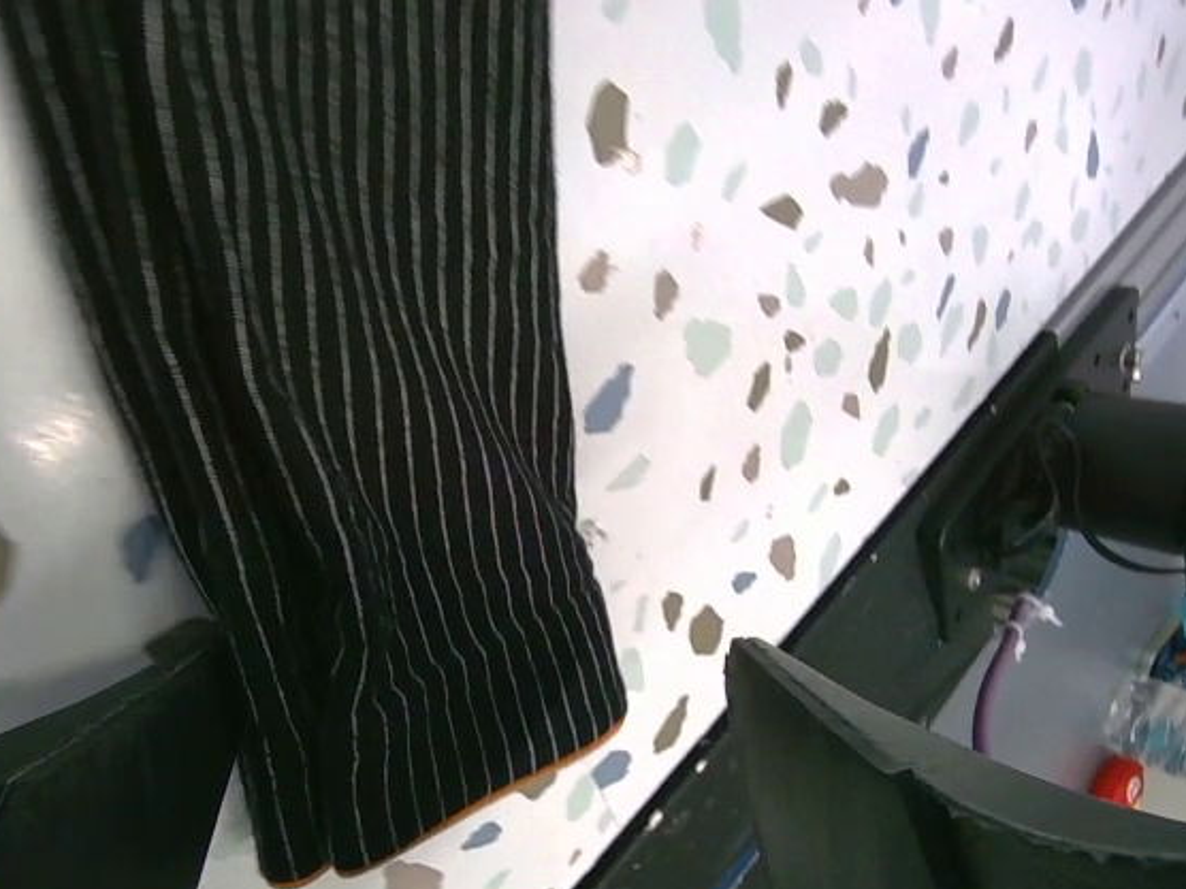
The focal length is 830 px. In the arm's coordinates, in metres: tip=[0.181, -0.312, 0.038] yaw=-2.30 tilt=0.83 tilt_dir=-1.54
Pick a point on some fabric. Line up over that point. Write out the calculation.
Fabric: pixel (299, 186)
Spot straight below the gripper: (441, 629)
Offset right in the picture ~ -0.019 m
Offset up in the picture ~ 0.078 m
Picture right, in the arm's axes = (cos(yaw), sin(yaw)) = (cos(-2.30), sin(-2.30)) = (-0.666, -0.746)
Picture up, in the arm's axes = (-sin(yaw), cos(yaw)) = (0.746, -0.666)
Move = offset right * picture right + offset up * picture up = -0.019 * (-0.666, -0.746) + 0.078 * (0.746, -0.666) = (0.071, -0.038) m
New position = tip + move = (0.181, -0.312) + (0.071, -0.038) = (0.252, -0.350) m
Length of the move = sqrt(0.071**2 + (-0.038)**2) = 0.081 m
Lined up before moving (within 0.02 m)? 0.081 >= 0.02, so no
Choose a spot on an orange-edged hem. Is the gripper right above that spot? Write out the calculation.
Orange-edged hem: pixel (286, 885)
Spot straight below the gripper: (441, 629)
Offset right in the picture ~ -0.034 m
Offset up in the picture ~ -0.045 m
Picture right, in the arm's axes = (cos(yaw), sin(yaw)) = (cos(-2.30), sin(-2.30)) = (-0.666, -0.746)
Picture up, in the arm's axes = (-sin(yaw), cos(yaw)) = (0.746, -0.666)
Move = offset right * picture right + offset up * picture up = -0.034 * (-0.666, -0.746) + (-0.045) * (0.746, -0.666) = (-0.011, 0.055) m
New position = tip + move = (0.181, -0.312) + (-0.011, 0.055) = (0.170, -0.257) m
Length of the move = sqrt((-0.011)**2 + 0.055**2) = 0.056 m
Lined up (within 0.02 m)? 0.056 >= 0.02, so no
